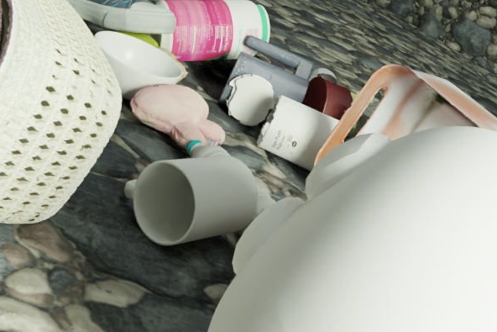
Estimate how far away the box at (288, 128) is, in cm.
100.3
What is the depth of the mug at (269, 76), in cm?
108.5
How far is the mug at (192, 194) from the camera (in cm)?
71.2
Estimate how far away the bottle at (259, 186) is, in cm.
80.0
